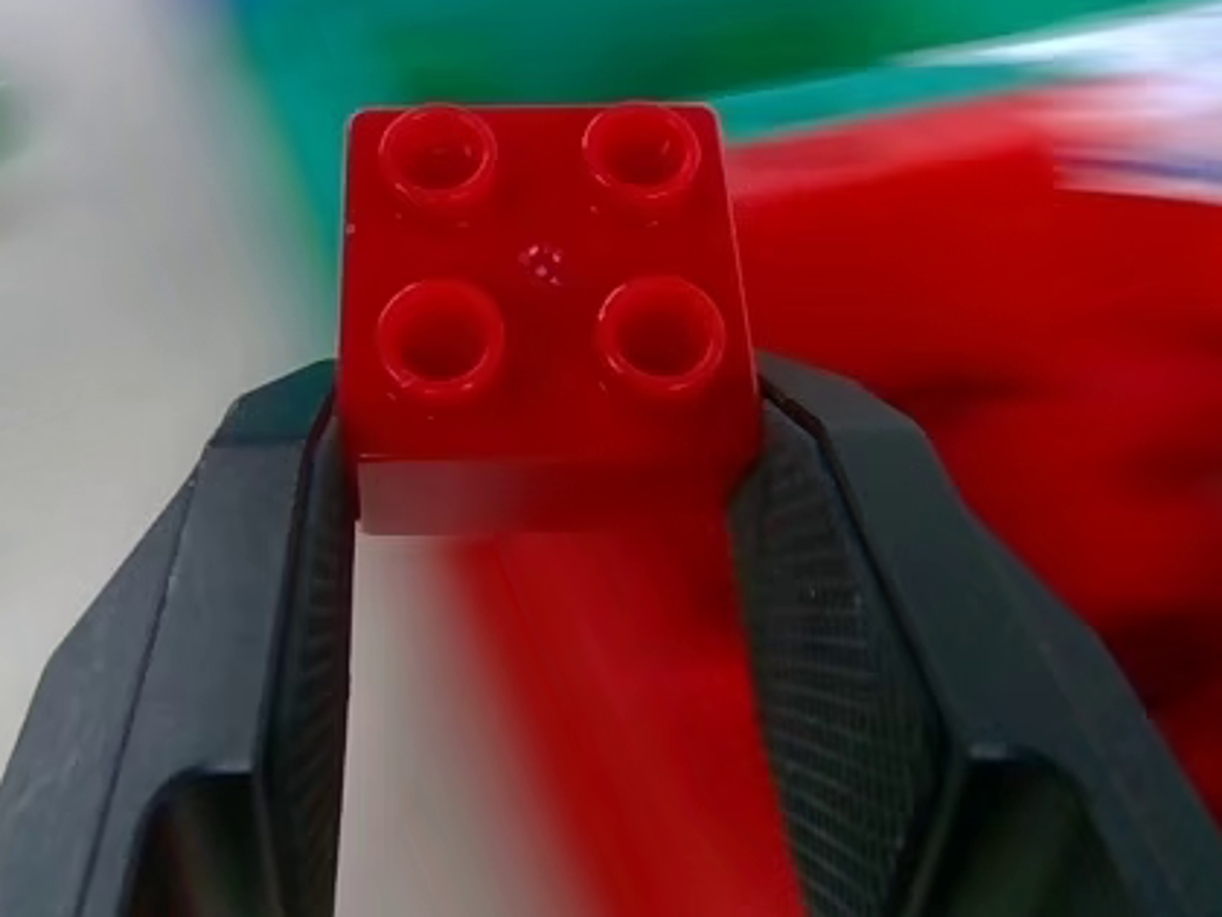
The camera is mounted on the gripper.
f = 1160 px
Before I do anything, I need to know how wide the red block is. Reply in plain English. The breadth of the red block is about 31 mm.
Along the viewing direction, how far away is the red block? Reply in plain English. From where the picture was taken, the red block is about 89 mm away.
